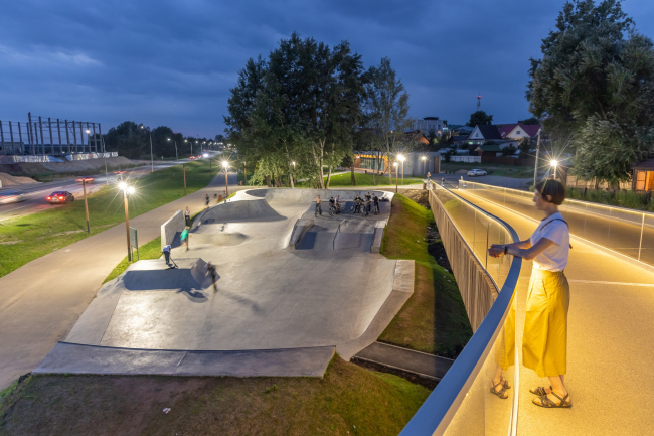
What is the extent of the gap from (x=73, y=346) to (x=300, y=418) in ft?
22.8

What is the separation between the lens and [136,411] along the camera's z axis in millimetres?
6527

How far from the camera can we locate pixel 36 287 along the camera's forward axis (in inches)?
637

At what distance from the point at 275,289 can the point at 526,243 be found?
12754 mm

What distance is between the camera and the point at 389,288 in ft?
46.3

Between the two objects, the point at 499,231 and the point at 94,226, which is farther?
the point at 94,226

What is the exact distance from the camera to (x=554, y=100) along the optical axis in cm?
3238

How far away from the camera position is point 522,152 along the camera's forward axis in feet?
213

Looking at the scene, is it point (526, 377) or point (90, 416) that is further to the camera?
point (90, 416)

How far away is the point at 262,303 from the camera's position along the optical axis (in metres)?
14.2

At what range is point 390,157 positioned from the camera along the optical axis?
51.4m

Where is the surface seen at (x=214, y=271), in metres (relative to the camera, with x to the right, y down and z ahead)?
(-4.89, 2.33, 16.64)

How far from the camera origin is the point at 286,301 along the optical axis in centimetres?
1417

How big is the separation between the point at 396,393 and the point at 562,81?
105 ft

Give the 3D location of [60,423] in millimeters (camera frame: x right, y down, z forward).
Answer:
(-4462, 3441, 6395)

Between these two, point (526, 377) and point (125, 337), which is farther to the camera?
point (125, 337)

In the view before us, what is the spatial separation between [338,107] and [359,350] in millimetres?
34788

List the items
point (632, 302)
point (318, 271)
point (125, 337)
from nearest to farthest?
point (632, 302), point (125, 337), point (318, 271)

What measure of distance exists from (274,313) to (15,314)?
364 inches

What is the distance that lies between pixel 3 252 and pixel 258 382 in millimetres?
22786

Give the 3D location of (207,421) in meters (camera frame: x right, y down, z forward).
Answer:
(-1.91, 3.26, 6.11)

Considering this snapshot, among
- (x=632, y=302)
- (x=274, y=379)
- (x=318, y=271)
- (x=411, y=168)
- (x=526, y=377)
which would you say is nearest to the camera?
(x=526, y=377)

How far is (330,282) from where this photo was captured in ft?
52.3
